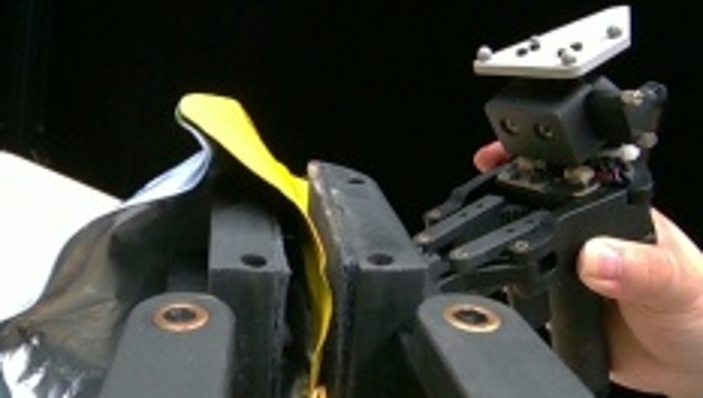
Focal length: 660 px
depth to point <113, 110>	138.1 cm
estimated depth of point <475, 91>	110.9 cm
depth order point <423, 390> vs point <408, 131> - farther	point <408, 131>
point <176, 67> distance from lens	129.9 cm
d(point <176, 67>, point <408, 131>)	49.3 cm
